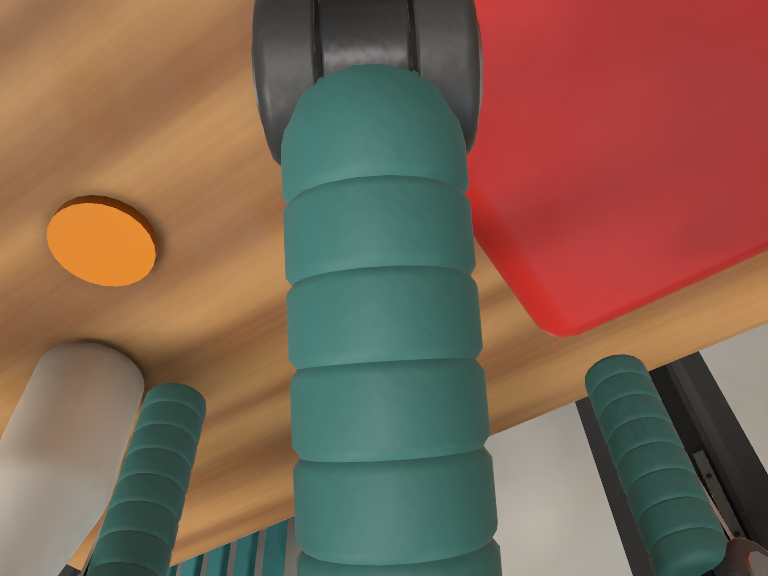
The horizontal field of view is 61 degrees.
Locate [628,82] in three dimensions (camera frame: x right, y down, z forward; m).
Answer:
(0.056, -0.047, 0.151)

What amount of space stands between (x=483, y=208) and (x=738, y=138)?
0.064m

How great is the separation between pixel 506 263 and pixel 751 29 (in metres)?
0.080

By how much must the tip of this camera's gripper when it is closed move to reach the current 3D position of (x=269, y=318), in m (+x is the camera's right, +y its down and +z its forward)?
(-0.056, 0.015, 0.184)

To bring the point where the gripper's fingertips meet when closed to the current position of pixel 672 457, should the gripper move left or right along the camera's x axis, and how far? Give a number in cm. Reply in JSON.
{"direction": "right", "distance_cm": 5.4}

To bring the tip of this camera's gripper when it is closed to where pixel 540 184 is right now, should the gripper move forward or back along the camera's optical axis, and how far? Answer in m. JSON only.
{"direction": "forward", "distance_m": 0.036}

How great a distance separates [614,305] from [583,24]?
8.7cm

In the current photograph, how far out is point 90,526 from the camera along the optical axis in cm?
27.9

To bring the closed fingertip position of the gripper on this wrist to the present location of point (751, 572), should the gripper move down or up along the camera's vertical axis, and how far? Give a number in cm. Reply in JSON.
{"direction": "down", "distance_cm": 4.7}

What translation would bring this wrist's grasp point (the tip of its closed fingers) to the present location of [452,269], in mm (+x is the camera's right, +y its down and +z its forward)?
(4, -1, -89)

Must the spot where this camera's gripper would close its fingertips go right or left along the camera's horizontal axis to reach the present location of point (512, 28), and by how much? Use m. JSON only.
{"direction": "right", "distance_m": 0.027}

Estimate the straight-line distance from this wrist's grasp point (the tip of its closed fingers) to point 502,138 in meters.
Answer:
0.053

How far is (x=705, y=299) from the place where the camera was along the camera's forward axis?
1.049 ft

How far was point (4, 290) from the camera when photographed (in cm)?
29.9

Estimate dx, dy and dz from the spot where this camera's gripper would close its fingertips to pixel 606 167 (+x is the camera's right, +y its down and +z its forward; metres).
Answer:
(0.055, -0.030, 0.033)

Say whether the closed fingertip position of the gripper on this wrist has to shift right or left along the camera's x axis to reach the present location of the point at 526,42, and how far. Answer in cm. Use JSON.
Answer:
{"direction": "right", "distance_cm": 3.1}

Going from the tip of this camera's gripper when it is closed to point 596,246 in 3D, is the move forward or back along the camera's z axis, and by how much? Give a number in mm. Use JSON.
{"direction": "forward", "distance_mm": 49}

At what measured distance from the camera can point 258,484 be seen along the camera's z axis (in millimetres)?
407

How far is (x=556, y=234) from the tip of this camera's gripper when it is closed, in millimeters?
67

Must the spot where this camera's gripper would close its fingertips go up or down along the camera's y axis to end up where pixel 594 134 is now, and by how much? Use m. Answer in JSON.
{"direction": "up", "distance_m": 0.037}
